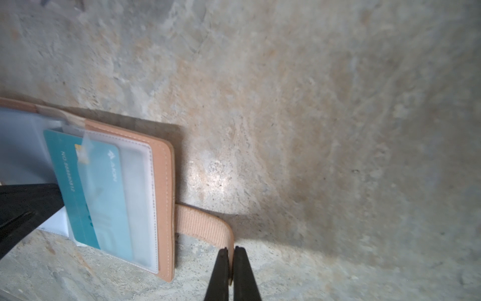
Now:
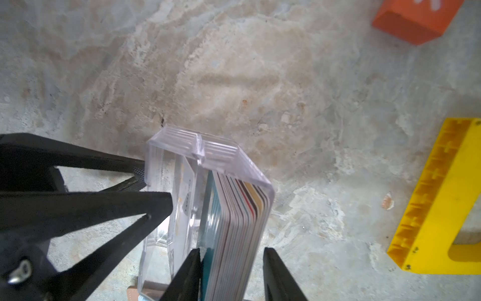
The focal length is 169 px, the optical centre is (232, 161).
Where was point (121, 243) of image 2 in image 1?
moved
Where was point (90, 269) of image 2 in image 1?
moved
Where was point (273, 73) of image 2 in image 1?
out of view
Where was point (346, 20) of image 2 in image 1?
out of view
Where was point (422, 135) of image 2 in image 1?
out of view
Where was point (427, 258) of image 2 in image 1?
out of view
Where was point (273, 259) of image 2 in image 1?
on the gripper
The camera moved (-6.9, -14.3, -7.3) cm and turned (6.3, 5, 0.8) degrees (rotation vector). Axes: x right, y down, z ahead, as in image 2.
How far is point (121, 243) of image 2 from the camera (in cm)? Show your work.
Match in image 1: it moved, so can't triangulate
Depth ≈ 9.0 cm
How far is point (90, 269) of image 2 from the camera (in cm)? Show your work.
Match in image 1: it moved, so can't triangulate
Depth ≈ 8.3 cm
